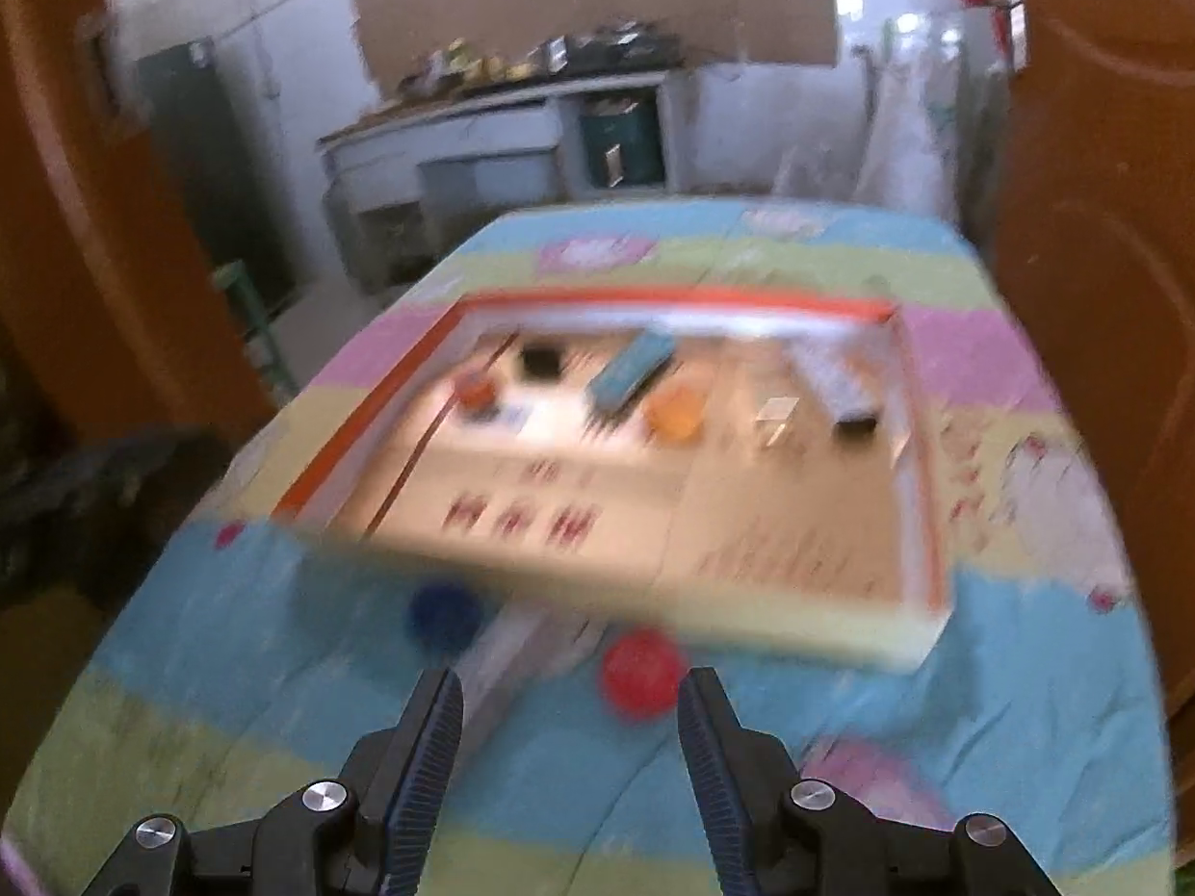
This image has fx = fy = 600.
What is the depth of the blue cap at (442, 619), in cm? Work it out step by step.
True size ≈ 3.2 cm
Edge pixels: (426, 652), (461, 583)
Apparent size = √((461 - 426)² + (652 - 583)²) = 77 px
Distance = focal length × true size / apparent size = 600 × 3.2 / 77 = 24.9 cm
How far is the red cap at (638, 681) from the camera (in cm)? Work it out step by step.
True size ≈ 3.3 cm
Edge pixels: (625, 718), (656, 631)
Apparent size = √((656 - 625)² + (718 - 631)²) = 92 px
Distance = focal length × true size / apparent size = 600 × 3.3 / 92 = 21.5 cm
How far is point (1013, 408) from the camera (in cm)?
27.9
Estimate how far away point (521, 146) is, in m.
1.500
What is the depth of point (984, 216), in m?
1.102
